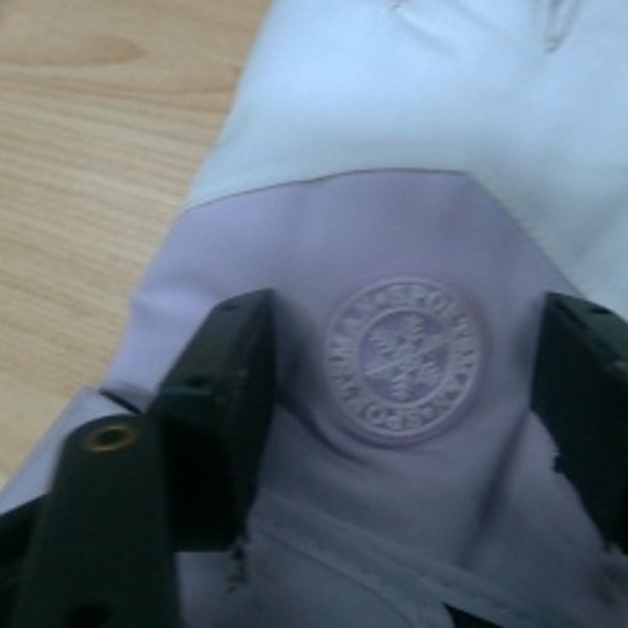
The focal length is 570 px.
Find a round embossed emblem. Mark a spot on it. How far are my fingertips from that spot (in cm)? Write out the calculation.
Where the fingertips would meet: pixel (394, 346), depth ≈ 11.2 cm
Round embossed emblem: pixel (401, 357), depth ≈ 9.9 cm
Ahead = object depth - fingertip depth = 9.9 - 11.2 = -1.3 cm
Right of the fingertips ≈ 0.0 cm
Down from the fingertips ≈ 0.1 cm
Distance = sqrt(ahead^2 + right^2 + down^2) = sqrt((-1.3)^2 + 0.0^2 + 0.1^2) = 1.3 cm
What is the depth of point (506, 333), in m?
0.100
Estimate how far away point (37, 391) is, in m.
0.126
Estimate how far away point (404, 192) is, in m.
0.109
